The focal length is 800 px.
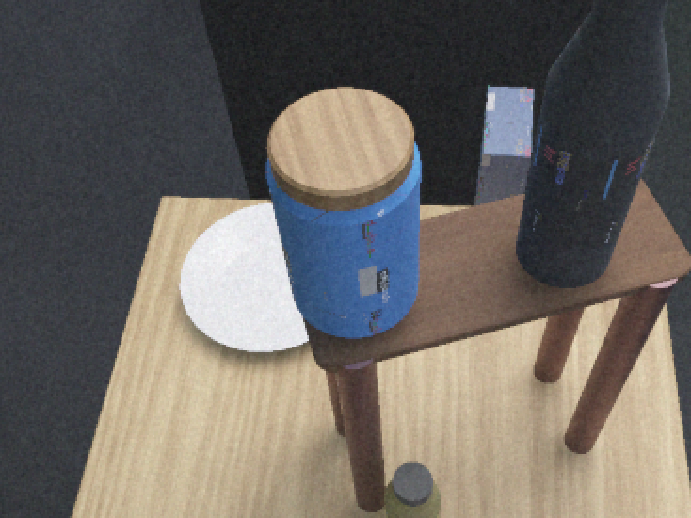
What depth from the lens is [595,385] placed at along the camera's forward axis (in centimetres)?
61.6

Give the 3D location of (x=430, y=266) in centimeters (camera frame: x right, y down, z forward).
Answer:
(5.5, 0.5, 51.7)

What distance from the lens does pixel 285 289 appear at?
83.9 cm

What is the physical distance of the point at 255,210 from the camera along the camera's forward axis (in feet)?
2.899

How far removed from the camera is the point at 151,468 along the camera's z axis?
734 mm

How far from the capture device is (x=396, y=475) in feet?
1.931

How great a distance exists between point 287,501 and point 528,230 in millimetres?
363

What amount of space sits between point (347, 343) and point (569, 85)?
197 millimetres

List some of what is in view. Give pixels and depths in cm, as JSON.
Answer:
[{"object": "jar", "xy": [347, 210], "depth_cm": 39.0}]

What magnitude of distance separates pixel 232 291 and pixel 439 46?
0.489m

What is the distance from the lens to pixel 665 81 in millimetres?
389

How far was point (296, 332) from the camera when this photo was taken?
2.609 feet

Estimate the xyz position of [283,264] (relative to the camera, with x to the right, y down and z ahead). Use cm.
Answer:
(-6.7, 0.7, 85.8)

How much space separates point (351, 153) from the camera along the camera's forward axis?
0.394 meters
